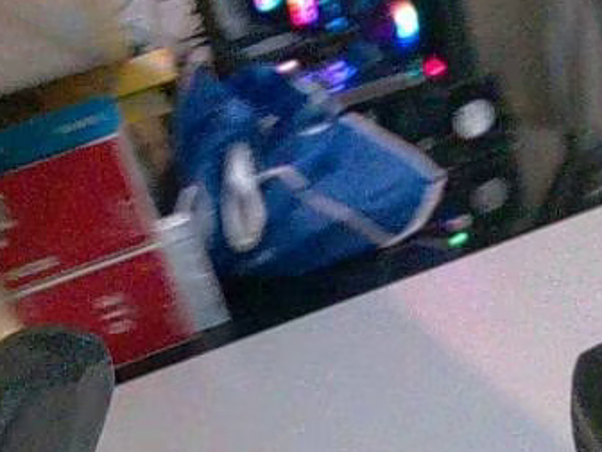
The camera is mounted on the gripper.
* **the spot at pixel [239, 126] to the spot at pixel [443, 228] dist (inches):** 9.9
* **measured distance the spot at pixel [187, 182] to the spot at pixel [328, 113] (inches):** 7.2
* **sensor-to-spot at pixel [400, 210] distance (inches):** 31.9
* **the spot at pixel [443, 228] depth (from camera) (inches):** 32.4
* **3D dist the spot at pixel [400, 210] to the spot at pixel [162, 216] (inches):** 10.2
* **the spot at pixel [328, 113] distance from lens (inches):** 33.4
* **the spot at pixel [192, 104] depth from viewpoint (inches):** 31.8
